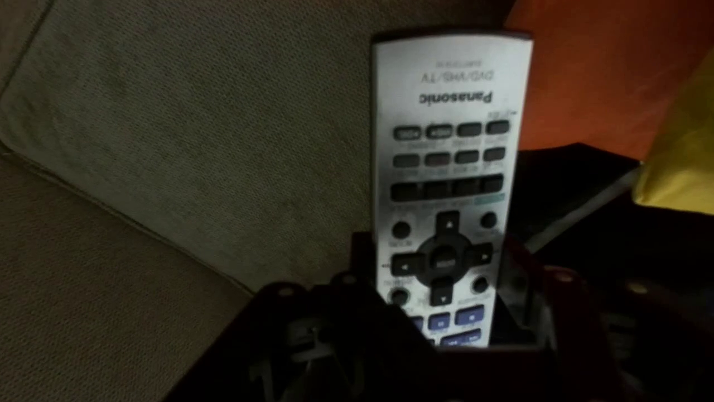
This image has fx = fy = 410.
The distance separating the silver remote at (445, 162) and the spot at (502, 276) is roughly 0.053 meters.
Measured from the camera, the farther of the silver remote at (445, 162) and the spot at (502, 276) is the spot at (502, 276).
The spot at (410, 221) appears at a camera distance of 0.142 meters.
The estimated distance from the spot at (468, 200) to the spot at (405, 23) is 0.202 meters.
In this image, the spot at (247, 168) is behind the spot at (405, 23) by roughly 0.045 meters.
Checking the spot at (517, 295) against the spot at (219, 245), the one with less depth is the spot at (517, 295).
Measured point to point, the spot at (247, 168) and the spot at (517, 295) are 0.257 meters apart.
